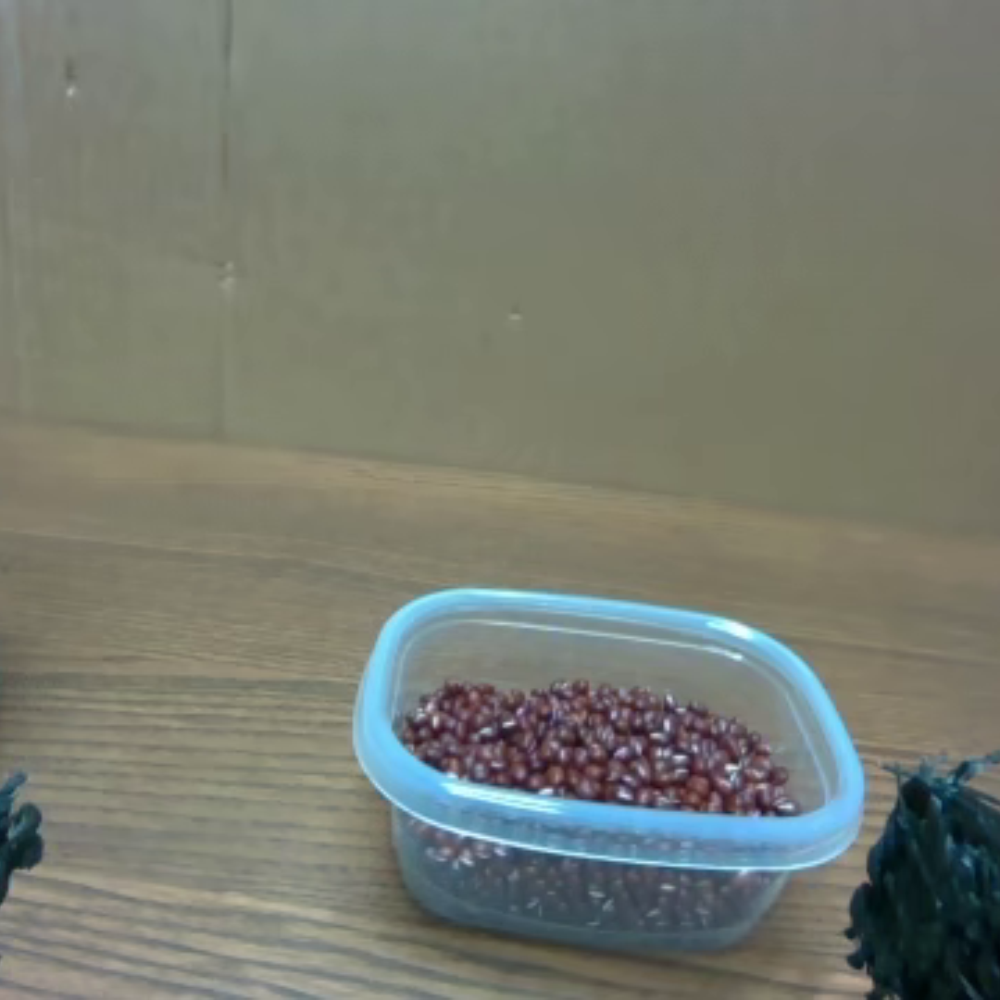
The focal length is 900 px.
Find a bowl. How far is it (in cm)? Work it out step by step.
Position in the image: (584, 873)
Edge pixels: (356, 743), (861, 806)
Size in pixels = sqrt((861 - 356)^2 + (806 - 743)^2) = 509 px
Real size ≈ 14.7 cm
Depth = focal length * real size / size in pixels = 900 * 14.7 / 509 = 26.0 cm
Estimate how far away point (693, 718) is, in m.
0.330
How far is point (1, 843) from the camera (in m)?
0.093
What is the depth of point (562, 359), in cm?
59.3
